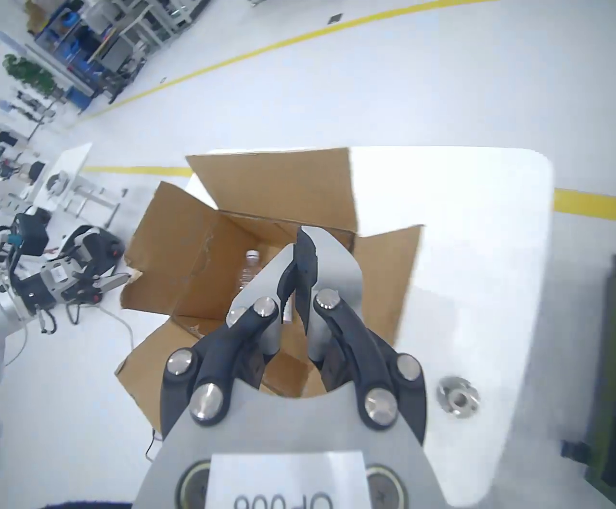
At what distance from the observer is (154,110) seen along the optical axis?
2.948 metres

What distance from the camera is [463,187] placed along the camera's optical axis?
42.1 cm

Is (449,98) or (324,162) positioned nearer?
(324,162)

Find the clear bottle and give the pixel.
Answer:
(250,269)

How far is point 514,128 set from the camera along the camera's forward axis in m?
0.960

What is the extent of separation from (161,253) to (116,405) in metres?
1.807

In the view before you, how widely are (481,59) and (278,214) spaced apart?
161.1 cm

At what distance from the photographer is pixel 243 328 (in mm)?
80

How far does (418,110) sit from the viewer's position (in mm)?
1217

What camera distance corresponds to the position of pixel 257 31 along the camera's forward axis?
7.944 feet

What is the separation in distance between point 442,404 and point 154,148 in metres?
3.154

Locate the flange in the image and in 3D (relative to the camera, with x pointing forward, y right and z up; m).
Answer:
(456,395), at (0.319, 0.233, -0.214)

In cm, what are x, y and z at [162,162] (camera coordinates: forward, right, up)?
(231.8, -135.8, 87.1)

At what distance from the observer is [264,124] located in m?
1.780

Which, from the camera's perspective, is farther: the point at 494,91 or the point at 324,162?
the point at 494,91

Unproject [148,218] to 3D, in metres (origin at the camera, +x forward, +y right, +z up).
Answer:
(0.386, -0.249, 0.050)

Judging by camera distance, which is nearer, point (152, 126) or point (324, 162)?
point (324, 162)

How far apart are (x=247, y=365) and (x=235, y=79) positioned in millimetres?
2830

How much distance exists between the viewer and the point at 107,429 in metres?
1.475
